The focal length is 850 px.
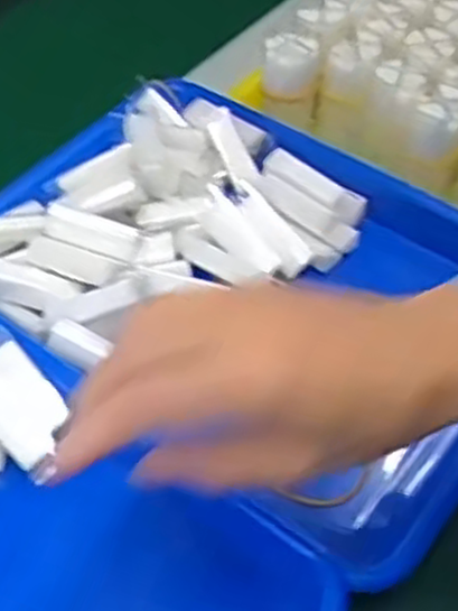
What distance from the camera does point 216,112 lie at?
0.575 meters

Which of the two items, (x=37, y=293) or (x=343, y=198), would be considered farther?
(x=343, y=198)

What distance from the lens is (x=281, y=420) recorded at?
30.0 centimetres

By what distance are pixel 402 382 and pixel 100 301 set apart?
214 millimetres

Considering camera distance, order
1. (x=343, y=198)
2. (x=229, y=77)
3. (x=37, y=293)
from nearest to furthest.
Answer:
(x=37, y=293) → (x=343, y=198) → (x=229, y=77)

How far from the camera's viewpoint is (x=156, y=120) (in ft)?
1.815

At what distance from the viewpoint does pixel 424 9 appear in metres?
0.597

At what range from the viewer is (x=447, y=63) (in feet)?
1.850

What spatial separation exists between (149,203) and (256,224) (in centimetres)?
6.6

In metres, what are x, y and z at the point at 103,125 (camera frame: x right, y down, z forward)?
(-0.082, -0.117, 0.567)

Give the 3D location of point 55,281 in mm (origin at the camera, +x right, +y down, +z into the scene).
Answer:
(-101, -14, 493)

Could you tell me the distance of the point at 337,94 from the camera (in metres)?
0.576

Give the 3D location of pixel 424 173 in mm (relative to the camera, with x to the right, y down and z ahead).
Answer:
(125, -84, 560)

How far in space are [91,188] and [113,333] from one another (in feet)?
0.352

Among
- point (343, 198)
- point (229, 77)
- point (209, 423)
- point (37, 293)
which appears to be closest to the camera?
point (209, 423)

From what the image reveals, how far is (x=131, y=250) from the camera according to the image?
501 mm

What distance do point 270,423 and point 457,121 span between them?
1.001 ft

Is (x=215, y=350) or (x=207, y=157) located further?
(x=207, y=157)

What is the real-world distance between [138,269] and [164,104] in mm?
134

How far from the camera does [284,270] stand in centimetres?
51.3

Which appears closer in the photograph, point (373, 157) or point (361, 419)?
point (361, 419)

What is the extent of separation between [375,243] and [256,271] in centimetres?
8.1

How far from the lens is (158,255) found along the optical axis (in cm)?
50.6
